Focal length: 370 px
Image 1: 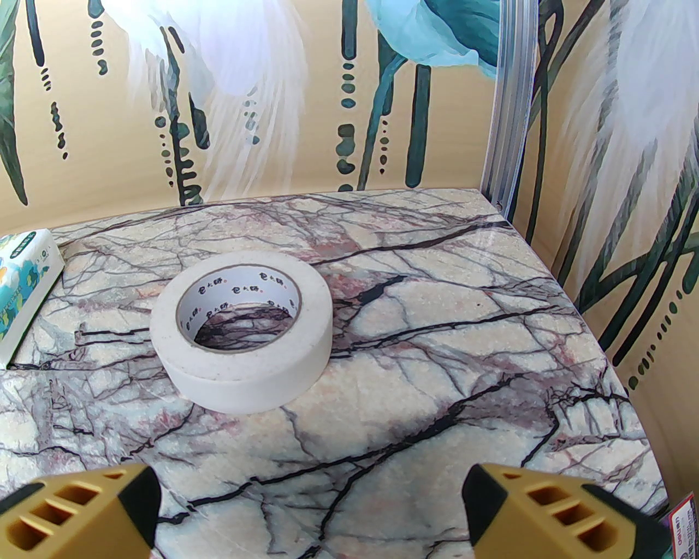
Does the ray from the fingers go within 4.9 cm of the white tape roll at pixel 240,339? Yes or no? No.
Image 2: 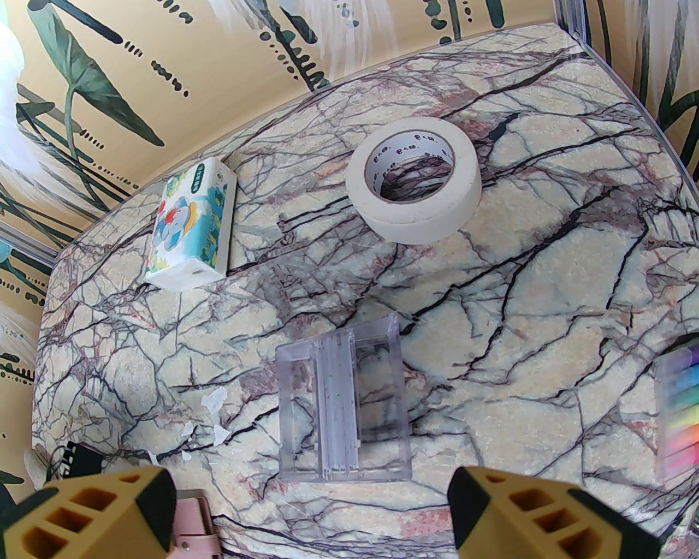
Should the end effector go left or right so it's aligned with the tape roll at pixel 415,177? Right.
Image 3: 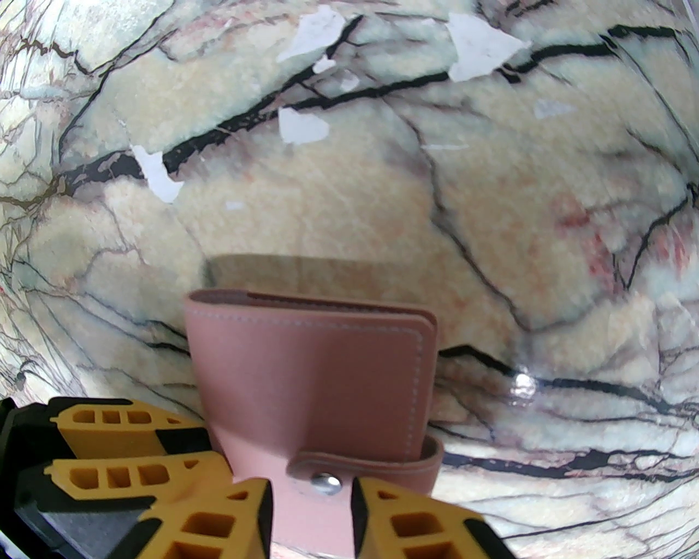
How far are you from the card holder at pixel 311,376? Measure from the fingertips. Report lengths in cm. Approximately 2.5 cm.
